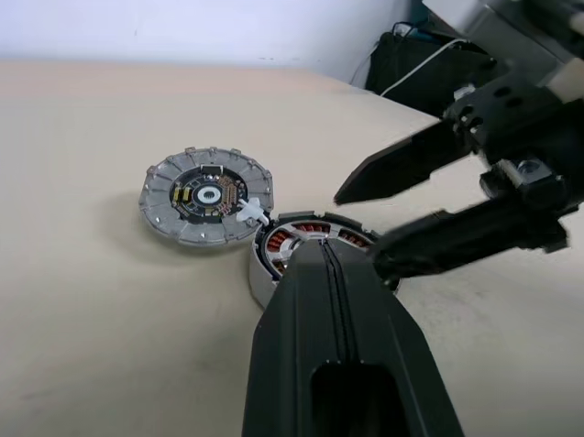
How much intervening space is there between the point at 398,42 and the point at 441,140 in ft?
3.048

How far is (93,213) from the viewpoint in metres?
0.252

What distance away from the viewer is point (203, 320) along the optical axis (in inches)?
7.56

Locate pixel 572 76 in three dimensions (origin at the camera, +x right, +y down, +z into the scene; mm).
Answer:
(94, -48, 120)

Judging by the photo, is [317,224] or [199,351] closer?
[199,351]

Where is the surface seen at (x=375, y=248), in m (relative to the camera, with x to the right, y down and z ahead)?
(0.035, 0.013, 0.152)

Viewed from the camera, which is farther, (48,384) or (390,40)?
(390,40)

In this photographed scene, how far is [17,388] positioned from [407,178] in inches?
7.99

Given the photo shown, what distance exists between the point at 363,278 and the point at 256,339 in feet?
0.081

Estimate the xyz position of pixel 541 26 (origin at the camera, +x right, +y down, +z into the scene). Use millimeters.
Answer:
(79, -61, 114)

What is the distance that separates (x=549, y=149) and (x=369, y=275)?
104mm

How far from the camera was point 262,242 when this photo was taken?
216 millimetres

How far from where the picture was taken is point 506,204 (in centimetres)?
13.0

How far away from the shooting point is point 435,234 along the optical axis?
0.138 m

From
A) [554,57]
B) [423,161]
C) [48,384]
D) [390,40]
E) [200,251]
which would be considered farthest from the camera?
[390,40]

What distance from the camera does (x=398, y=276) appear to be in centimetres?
15.1

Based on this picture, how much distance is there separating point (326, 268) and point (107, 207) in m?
0.234

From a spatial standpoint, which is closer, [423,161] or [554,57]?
[554,57]

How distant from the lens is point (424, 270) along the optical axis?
0.148m

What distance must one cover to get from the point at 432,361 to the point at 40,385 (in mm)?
161

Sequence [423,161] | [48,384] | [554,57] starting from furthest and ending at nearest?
1. [423,161]
2. [48,384]
3. [554,57]

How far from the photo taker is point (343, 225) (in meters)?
0.245

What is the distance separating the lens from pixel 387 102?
2.464 feet
